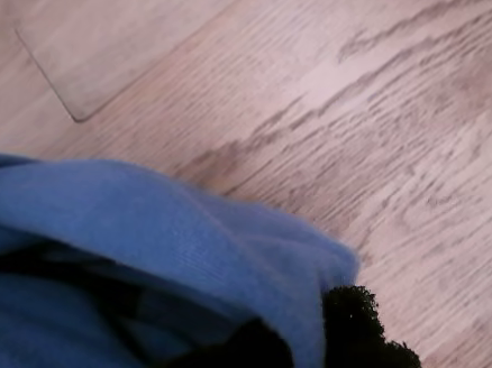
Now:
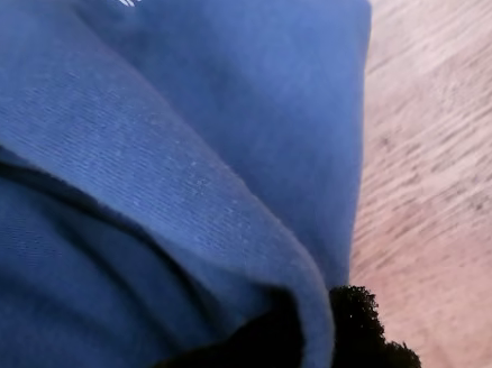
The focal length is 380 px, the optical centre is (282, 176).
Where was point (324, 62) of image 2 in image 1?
out of view
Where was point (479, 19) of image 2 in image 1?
[449, 319]
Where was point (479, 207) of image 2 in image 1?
out of view
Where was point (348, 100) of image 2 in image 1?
out of view
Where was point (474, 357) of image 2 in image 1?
out of view
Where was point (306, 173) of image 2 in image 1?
out of view
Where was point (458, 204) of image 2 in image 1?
out of view
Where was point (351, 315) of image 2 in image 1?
on the gripper
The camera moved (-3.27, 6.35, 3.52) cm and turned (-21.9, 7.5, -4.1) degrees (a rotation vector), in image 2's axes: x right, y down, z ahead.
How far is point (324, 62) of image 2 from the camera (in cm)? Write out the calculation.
Same point in image 1: out of view, so can't triangulate
Depth ≈ 16.1 cm
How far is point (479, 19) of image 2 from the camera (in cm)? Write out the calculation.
Same point in image 1: (449, 319)
Lens distortion: small
With the camera's turn undone = (449, 319) rotated by (21.9, -7.5, 4.1) degrees = (379, 173)
Disparity in y = 173 − 19 = 154 px
Pixels from centre = 173 − 176 = -3 px
Depth = (focal length × move down − pixels from centre × move ahead) ÷ disparity = (380 × 6.35 − (-3) × 3.52) ÷ 154 = (2413 − (-10.56)) ÷ 154 = 2423.56 ÷ 154 = 15.7 cm
